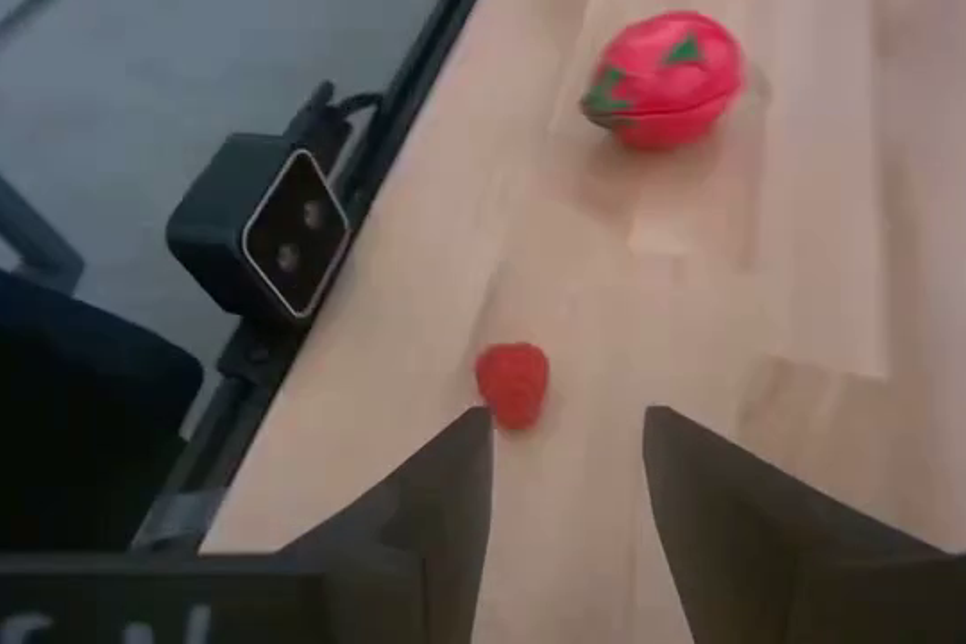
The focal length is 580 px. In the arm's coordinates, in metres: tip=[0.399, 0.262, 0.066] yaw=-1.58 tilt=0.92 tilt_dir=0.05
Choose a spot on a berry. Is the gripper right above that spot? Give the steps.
Berry: at (512, 383)
Going straight down, the gripper lands at: (576, 517)
Offset right in the image ≈ -0.017 m
Offset up in the image ≈ 0.036 m
Image right, in the arm's axes = (cos(yaw), sin(yaw)) = (cos(-1.58), sin(-1.58)) = (-0.009, -1.000)
Image up, in the arm's axes = (-sin(yaw), cos(yaw)) = (1.000, -0.009)
Move = offset right × image right + offset up × image up = -0.017 × (-0.009, -1.000) + 0.036 × (1.000, -0.009) = (0.036, 0.017) m
Goal = tip + move = (0.399, 0.262) + (0.036, 0.017) = (0.435, 0.279) m
Length of the move = √(0.036² + 0.017²) = 0.040 m
Lined up (within 0.02 m)? 0.040 ≥ 0.02, so no
